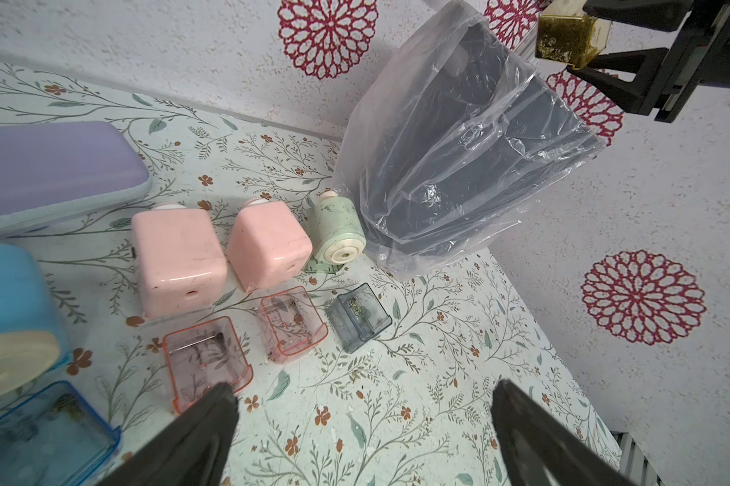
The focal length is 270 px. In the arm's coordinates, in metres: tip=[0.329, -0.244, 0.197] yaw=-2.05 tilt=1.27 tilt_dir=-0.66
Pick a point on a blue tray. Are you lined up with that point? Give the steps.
Blue tray: pixel (58, 441)
Spot straight below the gripper: (247, 460)
Gap right in the picture ≈ -0.118 m
Gap up in the picture ≈ 0.002 m
Picture right, in the arm's axes = (cos(yaw), sin(yaw)) = (cos(-2.05), sin(-2.05)) = (-0.461, -0.887)
Picture up, in the arm's axes = (-sin(yaw), cos(yaw)) = (0.887, -0.461)
Move = gap right * picture right + gap up * picture up = -0.118 * (-0.461, -0.887) + 0.002 * (0.887, -0.461) = (0.056, 0.104) m
Target = tip + move = (0.329, -0.244) + (0.056, 0.104) = (0.385, -0.140) m
Length of the move = sqrt(0.056^2 + 0.104^2) = 0.118 m
Lined up (within 0.02 m)? 0.118 >= 0.02, so no
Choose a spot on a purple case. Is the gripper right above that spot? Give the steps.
Purple case: pixel (74, 171)
Spot straight below the gripper: (247, 460)
Gap right in the picture ≈ -0.200 m
Gap up in the picture ≈ 0.164 m
Picture right, in the arm's axes = (cos(yaw), sin(yaw)) = (cos(-2.05), sin(-2.05)) = (-0.461, -0.887)
Picture up, in the arm's axes = (-sin(yaw), cos(yaw)) = (0.887, -0.461)
Move = gap right * picture right + gap up * picture up = -0.200 * (-0.461, -0.887) + 0.164 * (0.887, -0.461) = (0.238, 0.102) m
Target = tip + move = (0.329, -0.244) + (0.238, 0.102) = (0.567, -0.142) m
Length of the move = sqrt(0.238^2 + 0.102^2) = 0.259 m
Lined up (within 0.02 m)? 0.259 >= 0.02, so no
